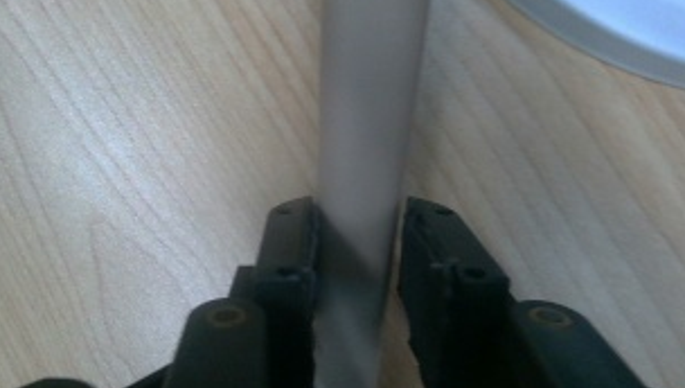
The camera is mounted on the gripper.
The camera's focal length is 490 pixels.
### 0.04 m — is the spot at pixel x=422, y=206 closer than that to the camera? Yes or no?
No

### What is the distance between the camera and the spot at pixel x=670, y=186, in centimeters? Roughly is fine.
About 13 cm

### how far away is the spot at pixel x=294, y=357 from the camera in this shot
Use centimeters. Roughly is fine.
About 8 cm

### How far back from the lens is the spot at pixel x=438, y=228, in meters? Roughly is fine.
About 0.09 m

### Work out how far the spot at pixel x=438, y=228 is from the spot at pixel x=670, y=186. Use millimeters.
About 76 mm

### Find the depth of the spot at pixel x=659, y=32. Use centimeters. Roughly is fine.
About 12 cm

